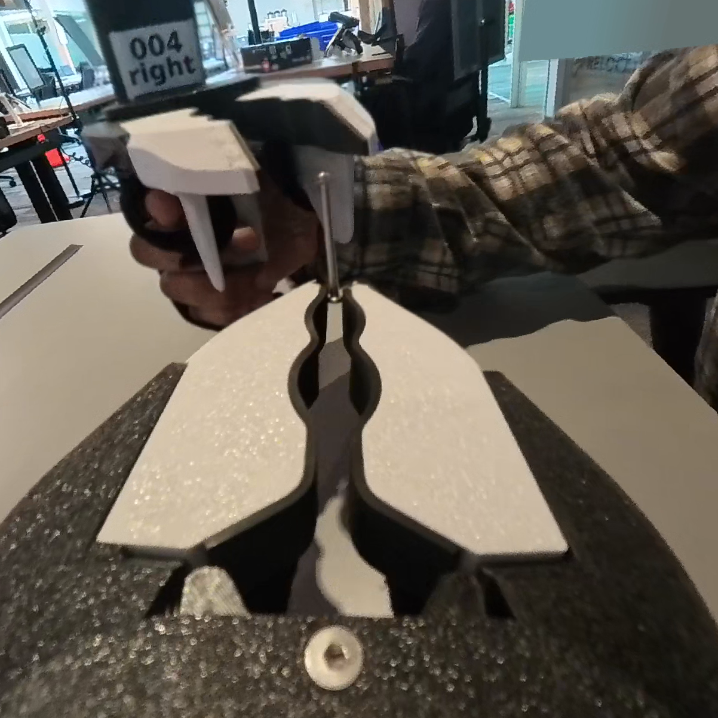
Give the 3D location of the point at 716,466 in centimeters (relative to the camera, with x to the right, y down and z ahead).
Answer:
(17.9, 5.2, 25.6)

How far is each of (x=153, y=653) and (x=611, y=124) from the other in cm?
39.6

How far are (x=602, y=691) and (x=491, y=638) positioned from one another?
0.011m

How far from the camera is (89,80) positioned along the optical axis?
14.525 ft

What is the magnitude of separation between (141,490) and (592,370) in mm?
315

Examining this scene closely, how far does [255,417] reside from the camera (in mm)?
83

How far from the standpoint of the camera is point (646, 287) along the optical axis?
47.5 centimetres

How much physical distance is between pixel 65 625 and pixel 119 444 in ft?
0.090

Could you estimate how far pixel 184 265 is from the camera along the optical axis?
21.7 centimetres

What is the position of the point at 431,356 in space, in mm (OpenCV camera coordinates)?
(14, -1, 100)

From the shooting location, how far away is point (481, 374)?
0.096 meters

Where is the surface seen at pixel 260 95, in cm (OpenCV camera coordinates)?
(-3.8, -10.1, 17.5)

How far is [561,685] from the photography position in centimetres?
5.1

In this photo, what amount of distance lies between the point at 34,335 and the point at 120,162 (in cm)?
38.3

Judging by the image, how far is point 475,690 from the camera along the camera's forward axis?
5.0 cm

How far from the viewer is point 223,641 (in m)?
0.052

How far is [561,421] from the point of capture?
0.958 ft
